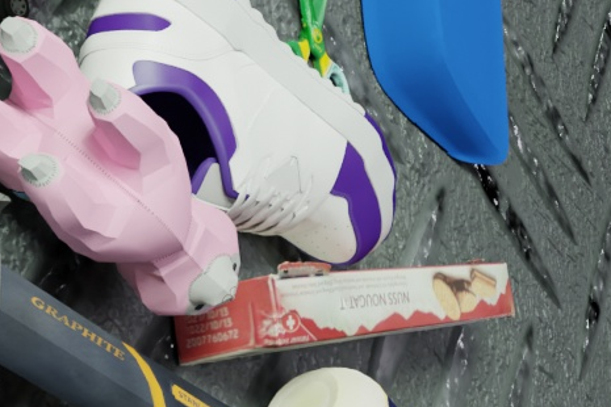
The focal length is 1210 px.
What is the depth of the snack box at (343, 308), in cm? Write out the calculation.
Edge pixels: (173, 323), (509, 274)
Real size ≈ 20.7 cm
Size in pixels = sqrt((509 - 173)^2 + (323 - 274)^2) = 340 px
Depth = focal length * real size / size in pixels = 1210 * 20.7 / 340 = 73.7 cm
